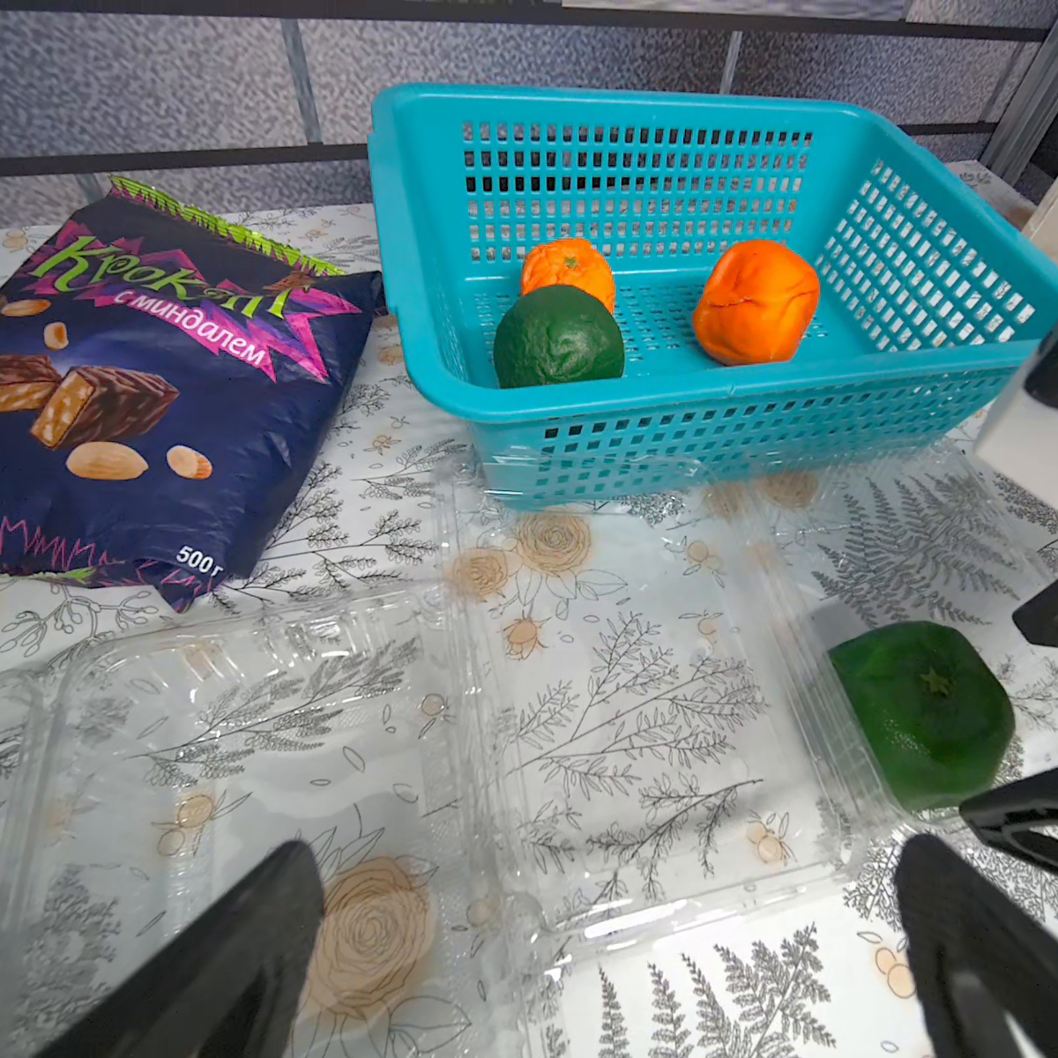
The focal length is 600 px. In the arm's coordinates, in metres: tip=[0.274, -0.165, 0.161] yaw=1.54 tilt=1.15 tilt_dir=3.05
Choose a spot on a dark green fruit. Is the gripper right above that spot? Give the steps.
Dark green fruit: pixel (559, 336)
Spot straight below the gripper: (545, 955)
Offset right in the picture ≈ -0.010 m (measured in the arm's xy plane; from this camera angle, the point appears right of the landing spot)
Offset up in the picture ≈ 0.232 m
Picture right, in the arm's axes = (cos(yaw), sin(yaw)) = (cos(1.54), sin(1.54)) = (0.031, 1.000)
Picture up, in the arm's axes = (-sin(yaw), cos(yaw)) = (-1.000, 0.031)
Move = offset right * picture right + offset up * picture up = -0.010 * (0.031, 1.000) + 0.232 * (-1.000, 0.031) = (-0.232, -0.003) m
Goal = tip + move = (0.274, -0.165) + (-0.232, -0.003) = (0.042, -0.168) m
Length of the move = sqrt((-0.232)^2 + (-0.003)^2) = 0.232 m
Lined up (within 0.02 m)? 0.232 >= 0.02, so no
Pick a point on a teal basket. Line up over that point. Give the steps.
Teal basket: pixel (659, 174)
Spot straight below the gripper: (545, 955)
Offset right in the picture ≈ 0.049 m
Offset up in the picture ≈ 0.404 m
Picture right, in the arm's axes = (cos(yaw), sin(yaw)) = (cos(1.54), sin(1.54)) = (0.031, 1.000)
Picture up, in the arm's axes = (-sin(yaw), cos(yaw)) = (-1.000, 0.031)
Move = offset right * picture right + offset up * picture up = 0.049 * (0.031, 1.000) + 0.404 * (-1.000, 0.031) = (-0.402, 0.062) m
Goal = tip + move = (0.274, -0.165) + (-0.402, 0.062) = (-0.128, -0.103) m
Length of the move = sqrt((-0.402)^2 + 0.062^2) = 0.407 m
Lined up already (within 0.02 m)? 0.407 >= 0.02, so no
